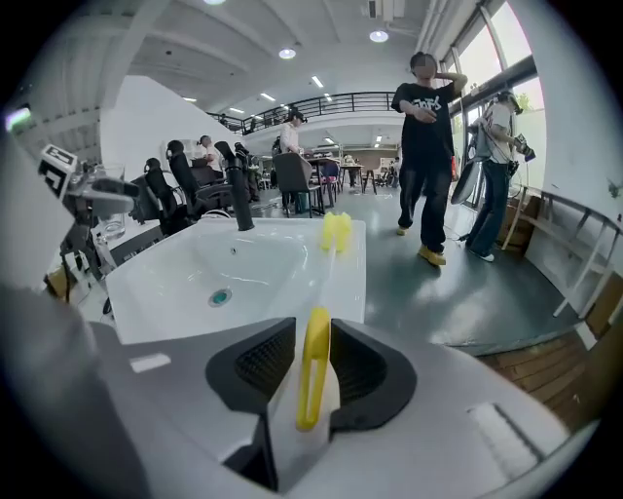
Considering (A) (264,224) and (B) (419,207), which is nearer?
(A) (264,224)

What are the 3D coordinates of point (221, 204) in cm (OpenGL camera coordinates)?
(-97.2, 45.1, -135.6)

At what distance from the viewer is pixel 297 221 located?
363mm

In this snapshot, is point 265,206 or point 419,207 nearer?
point 419,207

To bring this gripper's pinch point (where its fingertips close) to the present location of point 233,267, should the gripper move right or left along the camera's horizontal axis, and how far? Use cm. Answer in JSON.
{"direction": "left", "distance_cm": 19.8}

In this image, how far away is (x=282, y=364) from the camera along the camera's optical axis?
0.260 feet

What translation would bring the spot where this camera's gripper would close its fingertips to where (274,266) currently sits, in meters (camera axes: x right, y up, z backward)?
(-0.078, 0.012, -0.195)

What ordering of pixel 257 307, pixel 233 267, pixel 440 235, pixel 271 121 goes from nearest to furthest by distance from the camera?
pixel 257 307
pixel 233 267
pixel 440 235
pixel 271 121

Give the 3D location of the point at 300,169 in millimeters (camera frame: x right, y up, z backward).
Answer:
(-143, 797, -1390)

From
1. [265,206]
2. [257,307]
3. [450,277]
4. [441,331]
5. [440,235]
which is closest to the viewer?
[257,307]

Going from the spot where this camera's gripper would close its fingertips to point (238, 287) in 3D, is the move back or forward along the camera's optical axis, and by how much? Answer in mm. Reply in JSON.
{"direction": "forward", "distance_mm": 215}

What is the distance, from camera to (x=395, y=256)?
1.11 m

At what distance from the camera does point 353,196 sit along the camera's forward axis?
10.939 ft

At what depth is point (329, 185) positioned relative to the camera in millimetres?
2163

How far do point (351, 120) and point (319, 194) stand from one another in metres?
4.52

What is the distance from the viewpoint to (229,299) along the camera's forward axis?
300 millimetres

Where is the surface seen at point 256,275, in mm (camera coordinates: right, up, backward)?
(-133, -65, -322)

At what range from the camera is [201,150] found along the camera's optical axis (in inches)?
107.60

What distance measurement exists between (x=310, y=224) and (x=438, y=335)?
799 millimetres

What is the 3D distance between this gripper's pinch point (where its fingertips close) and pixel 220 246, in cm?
34.4

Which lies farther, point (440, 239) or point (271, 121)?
point (271, 121)

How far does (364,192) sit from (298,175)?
2827 mm

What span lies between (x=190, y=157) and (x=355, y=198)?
4.01 m

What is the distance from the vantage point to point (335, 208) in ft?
7.99

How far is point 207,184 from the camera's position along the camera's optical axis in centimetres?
163.1

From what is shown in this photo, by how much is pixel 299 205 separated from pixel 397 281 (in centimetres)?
166.9

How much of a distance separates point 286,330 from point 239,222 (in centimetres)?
34.0
